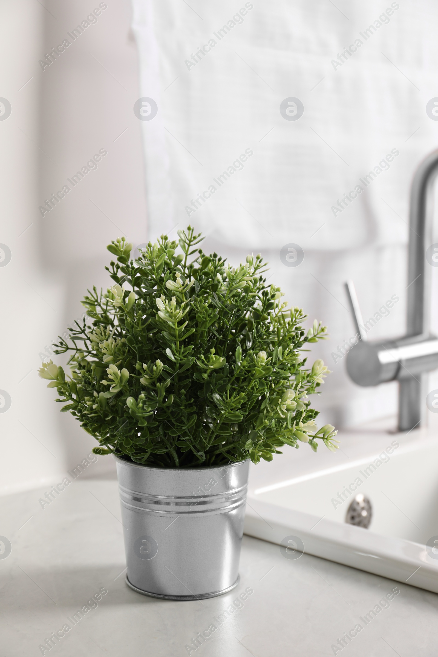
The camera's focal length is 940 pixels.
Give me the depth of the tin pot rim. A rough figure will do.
Approx. 0.68 metres
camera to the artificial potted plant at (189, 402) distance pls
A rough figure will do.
Approx. 0.67 metres
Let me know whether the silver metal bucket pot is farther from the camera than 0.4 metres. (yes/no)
Yes
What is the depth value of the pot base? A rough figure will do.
Approx. 0.70 metres
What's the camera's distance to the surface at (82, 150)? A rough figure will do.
Approx. 0.99 metres
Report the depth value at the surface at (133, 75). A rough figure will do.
Approx. 1.03 metres
